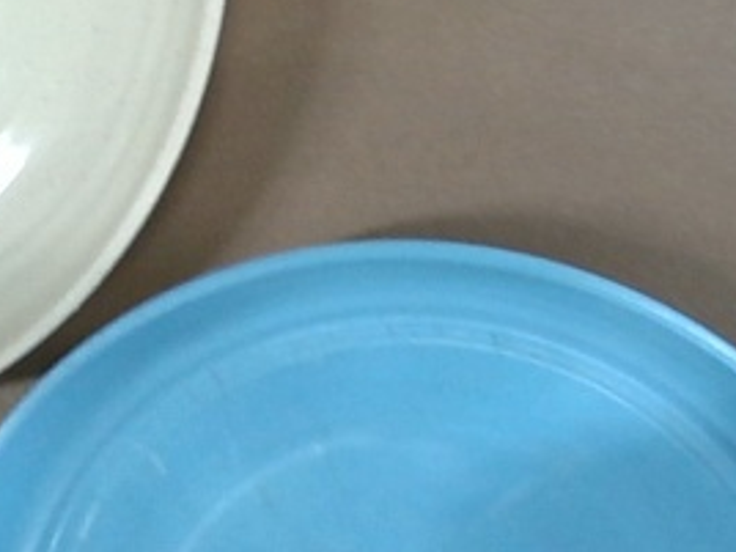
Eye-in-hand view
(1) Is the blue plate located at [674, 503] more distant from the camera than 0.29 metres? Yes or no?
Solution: No
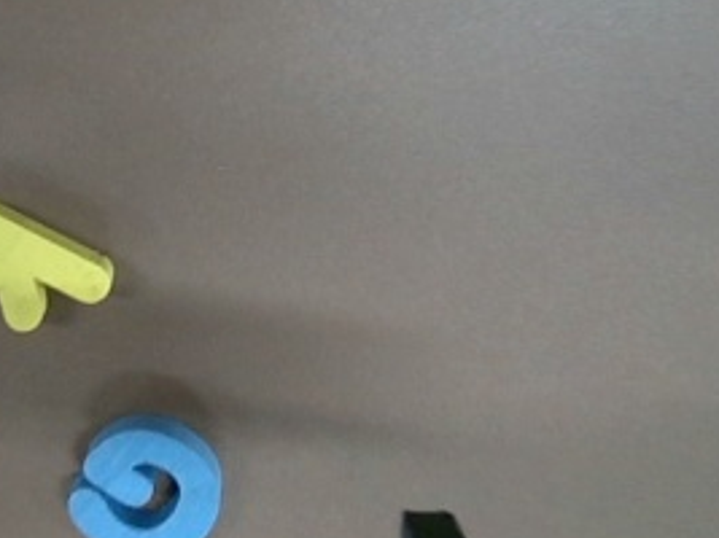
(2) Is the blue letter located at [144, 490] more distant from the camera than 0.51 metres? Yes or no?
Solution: No
